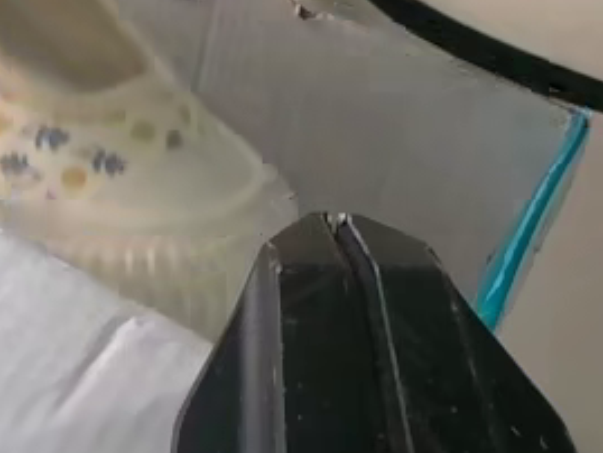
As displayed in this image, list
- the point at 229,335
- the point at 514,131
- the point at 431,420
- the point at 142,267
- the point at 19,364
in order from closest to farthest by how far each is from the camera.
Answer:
the point at 431,420, the point at 229,335, the point at 19,364, the point at 142,267, the point at 514,131

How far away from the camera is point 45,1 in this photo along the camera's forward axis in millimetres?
173

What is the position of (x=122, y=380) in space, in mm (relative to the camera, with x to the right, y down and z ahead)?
(-22, 19, 107)

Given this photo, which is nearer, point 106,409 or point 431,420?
point 431,420

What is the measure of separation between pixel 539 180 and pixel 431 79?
0.038 meters

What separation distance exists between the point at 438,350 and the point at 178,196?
0.355 feet

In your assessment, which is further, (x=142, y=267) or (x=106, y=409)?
(x=142, y=267)

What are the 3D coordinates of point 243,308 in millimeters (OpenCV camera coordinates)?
(-6, 8, 83)

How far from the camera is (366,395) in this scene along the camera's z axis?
2.45 inches

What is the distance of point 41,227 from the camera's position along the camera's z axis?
169mm

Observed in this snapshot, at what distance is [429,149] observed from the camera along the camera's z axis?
22.5 centimetres

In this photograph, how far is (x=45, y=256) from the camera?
0.122m

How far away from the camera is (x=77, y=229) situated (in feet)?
0.552

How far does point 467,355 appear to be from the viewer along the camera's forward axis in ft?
0.225

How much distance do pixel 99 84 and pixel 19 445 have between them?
0.088 metres

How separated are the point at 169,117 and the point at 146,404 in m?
0.079

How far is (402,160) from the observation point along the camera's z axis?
227 millimetres

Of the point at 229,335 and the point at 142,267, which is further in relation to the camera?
the point at 142,267

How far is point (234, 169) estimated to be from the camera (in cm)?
17.4

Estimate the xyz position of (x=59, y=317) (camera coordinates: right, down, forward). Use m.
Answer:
(-0.031, 0.012, 0.114)

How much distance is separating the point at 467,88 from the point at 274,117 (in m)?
0.055

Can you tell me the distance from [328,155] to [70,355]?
0.136m

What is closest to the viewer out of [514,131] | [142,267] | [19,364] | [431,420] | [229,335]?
[431,420]
